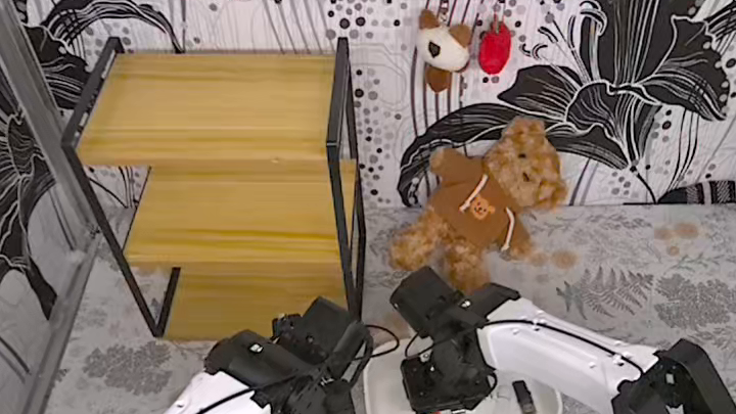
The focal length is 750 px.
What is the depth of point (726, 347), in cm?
107.0
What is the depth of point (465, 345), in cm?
75.6
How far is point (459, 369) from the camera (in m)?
0.831
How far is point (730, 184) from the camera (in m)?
1.227
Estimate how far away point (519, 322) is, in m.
0.712
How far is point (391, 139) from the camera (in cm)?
118.1
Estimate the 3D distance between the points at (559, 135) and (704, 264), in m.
0.303
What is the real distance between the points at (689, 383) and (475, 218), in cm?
57.3
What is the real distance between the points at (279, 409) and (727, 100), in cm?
88.6
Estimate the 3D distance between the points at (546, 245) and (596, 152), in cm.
16.8
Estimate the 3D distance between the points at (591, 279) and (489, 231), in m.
0.176
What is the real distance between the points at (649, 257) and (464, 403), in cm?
44.5
